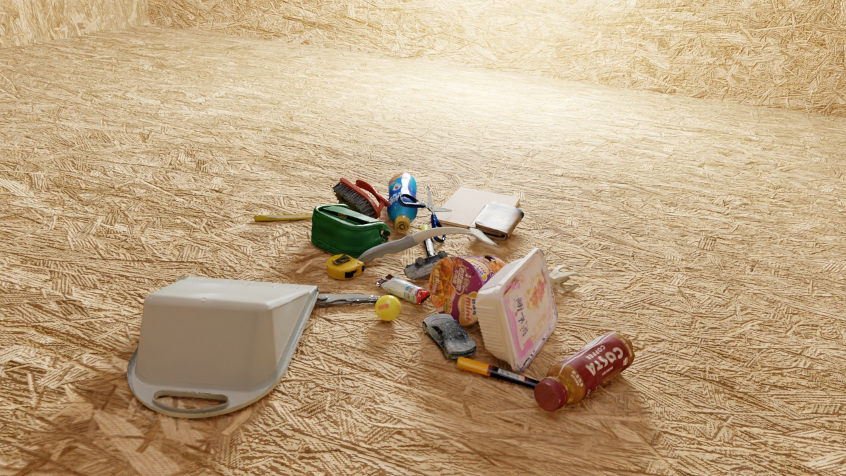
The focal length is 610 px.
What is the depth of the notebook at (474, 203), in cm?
135.8
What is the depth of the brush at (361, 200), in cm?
126.4
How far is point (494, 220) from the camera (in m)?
1.238
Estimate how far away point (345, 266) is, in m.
1.044
